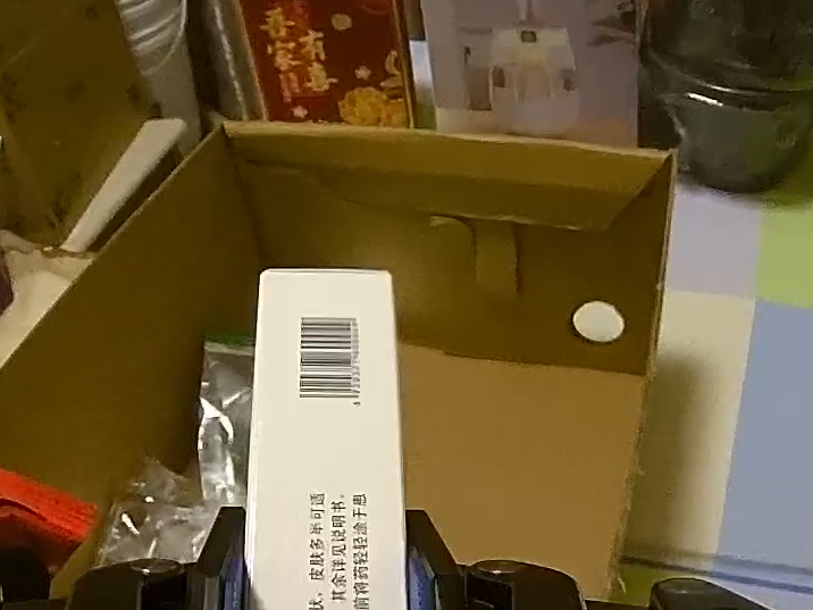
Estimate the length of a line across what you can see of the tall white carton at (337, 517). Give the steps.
Real size ~ 2.3 cm
Edges: (246, 516), (404, 519)
Size in pixels = sqrt((404 - 246)**2 + (519 - 516)**2) = 158 px
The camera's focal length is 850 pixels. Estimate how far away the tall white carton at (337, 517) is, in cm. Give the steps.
Depth = focal length * real size / size in pixels = 850 * 2.3 / 158 = 12.4 cm
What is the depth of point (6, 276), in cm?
104.6
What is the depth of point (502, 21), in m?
0.483
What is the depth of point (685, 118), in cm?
46.4
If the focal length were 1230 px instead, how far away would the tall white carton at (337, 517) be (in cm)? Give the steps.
Depth = focal length * real size / size in pixels = 1230 * 2.3 / 158 = 17.9 cm
